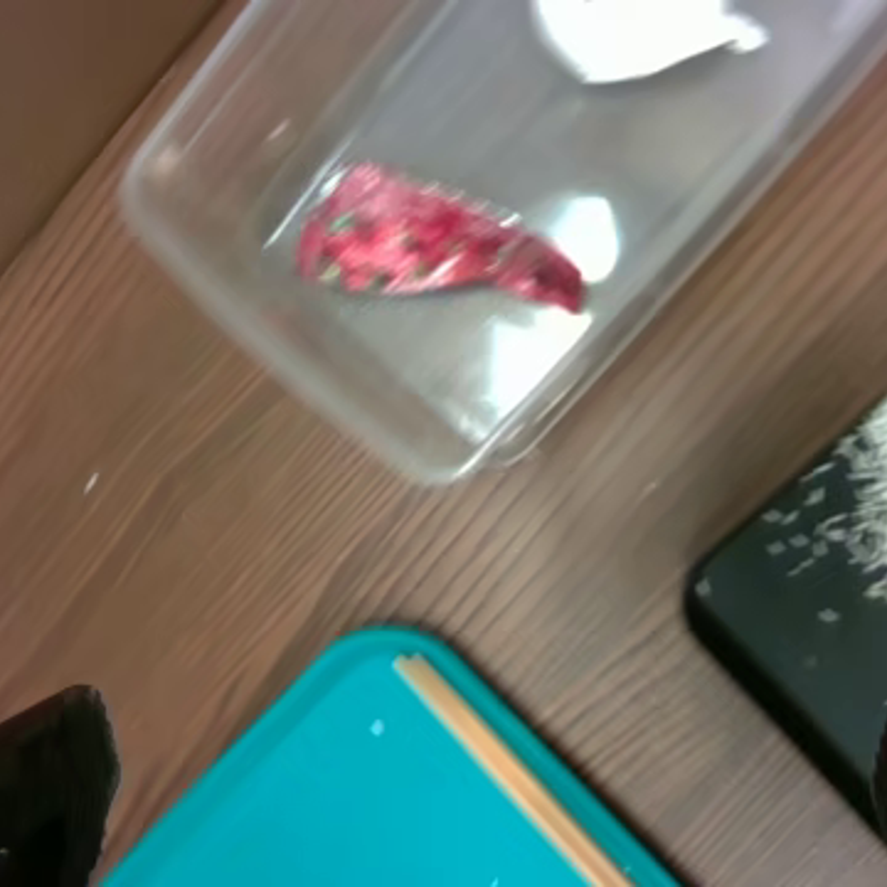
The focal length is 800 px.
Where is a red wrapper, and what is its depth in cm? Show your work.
Location: (402, 237)
Endpoints: (313, 212), (583, 297)
Span in the image = √((583 − 313)² + (297 − 212)²) = 283 px
True span ≈ 13.2 cm
Distance from the camera = focal length × true span ÷ span in the image = 800 × 13.2 ÷ 283 = 37.3 cm
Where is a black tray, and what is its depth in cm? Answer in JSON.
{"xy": [824, 676], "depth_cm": 35.7}
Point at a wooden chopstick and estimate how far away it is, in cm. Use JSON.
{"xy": [528, 792], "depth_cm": 37.7}
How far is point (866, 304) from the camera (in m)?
0.360
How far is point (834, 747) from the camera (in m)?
0.356
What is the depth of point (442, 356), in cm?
39.1
